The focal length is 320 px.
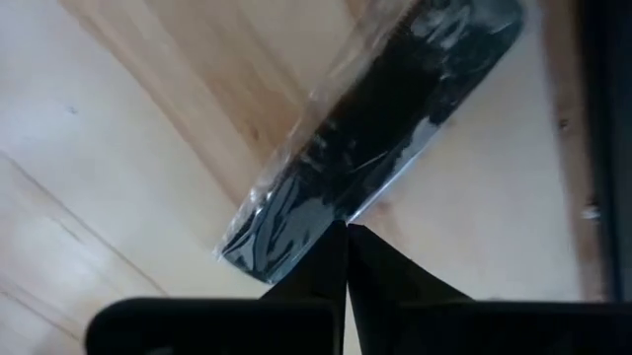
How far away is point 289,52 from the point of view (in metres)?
0.089

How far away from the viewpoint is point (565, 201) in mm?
111

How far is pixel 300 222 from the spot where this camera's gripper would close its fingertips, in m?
0.020

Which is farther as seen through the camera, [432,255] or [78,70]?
[432,255]

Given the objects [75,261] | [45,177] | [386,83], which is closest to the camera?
[386,83]

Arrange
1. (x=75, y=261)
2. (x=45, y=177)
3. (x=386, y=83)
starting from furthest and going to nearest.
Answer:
(x=75, y=261), (x=45, y=177), (x=386, y=83)

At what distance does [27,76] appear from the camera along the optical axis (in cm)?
9.6

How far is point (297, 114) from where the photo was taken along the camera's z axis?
9.9 cm

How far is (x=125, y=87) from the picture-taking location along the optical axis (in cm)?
9.6

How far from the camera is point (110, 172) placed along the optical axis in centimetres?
11.3

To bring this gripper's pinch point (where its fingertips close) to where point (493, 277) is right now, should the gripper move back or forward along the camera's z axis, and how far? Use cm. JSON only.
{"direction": "forward", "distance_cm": 2.4}

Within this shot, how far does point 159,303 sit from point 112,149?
9.3 centimetres

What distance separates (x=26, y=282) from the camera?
0.147 meters

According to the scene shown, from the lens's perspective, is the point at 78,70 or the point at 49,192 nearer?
the point at 78,70

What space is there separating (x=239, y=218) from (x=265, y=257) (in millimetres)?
21

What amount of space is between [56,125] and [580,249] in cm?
19.3

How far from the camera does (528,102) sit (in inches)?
3.67

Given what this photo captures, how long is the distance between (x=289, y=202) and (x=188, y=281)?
6.6cm

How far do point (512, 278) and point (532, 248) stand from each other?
18 millimetres

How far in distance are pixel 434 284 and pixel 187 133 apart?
8.5 centimetres

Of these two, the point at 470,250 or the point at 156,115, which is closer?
the point at 156,115

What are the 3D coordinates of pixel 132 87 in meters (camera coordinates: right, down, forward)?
(-0.056, -0.028, 0.096)

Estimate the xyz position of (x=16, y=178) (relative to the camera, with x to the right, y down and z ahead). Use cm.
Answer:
(-11.0, 0.0, 11.6)

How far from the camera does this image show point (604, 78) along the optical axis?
0.284 ft

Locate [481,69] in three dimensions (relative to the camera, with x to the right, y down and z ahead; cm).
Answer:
(4.6, -3.0, 8.8)

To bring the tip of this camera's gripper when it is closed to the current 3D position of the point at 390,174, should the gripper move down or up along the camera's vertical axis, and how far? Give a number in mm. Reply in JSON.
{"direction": "up", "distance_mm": 20}

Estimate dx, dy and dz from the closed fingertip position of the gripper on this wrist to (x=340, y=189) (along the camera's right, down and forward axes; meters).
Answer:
(-0.002, -0.015, 0.003)
